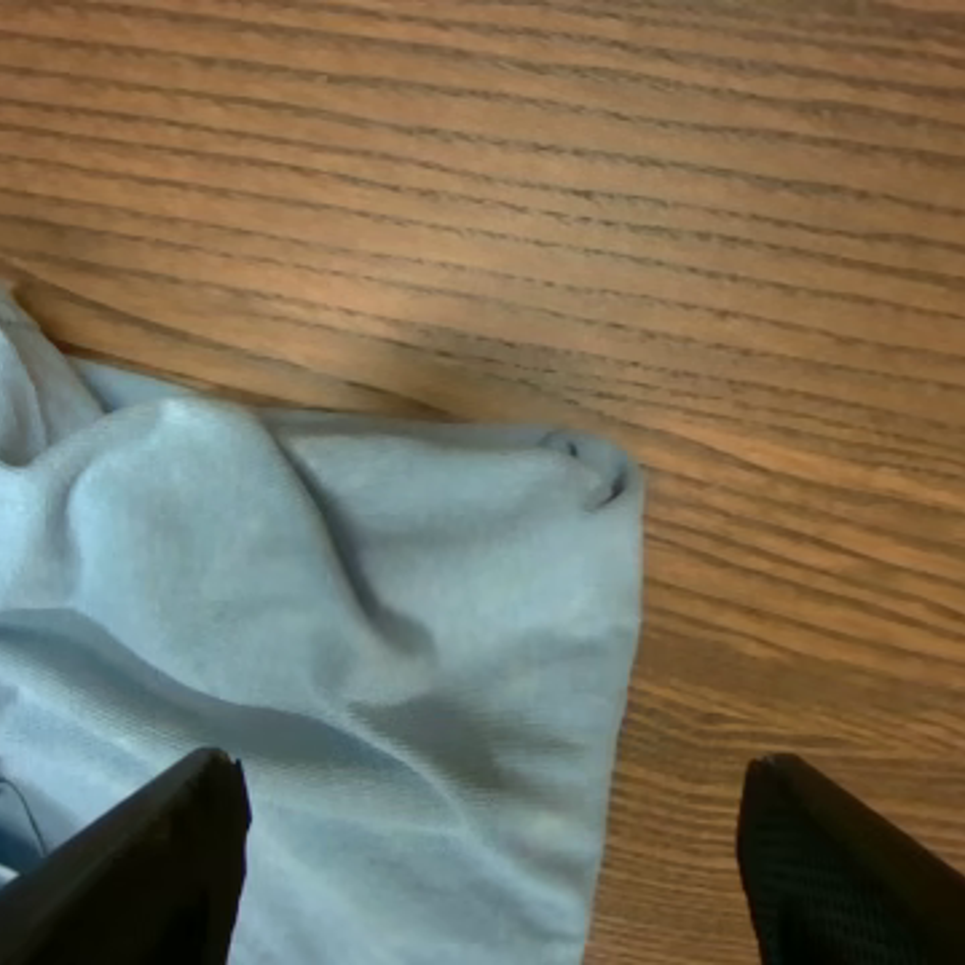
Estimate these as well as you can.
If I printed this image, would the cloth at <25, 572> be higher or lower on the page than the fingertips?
higher
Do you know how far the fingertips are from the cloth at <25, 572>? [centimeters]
12.4
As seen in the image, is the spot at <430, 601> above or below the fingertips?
above
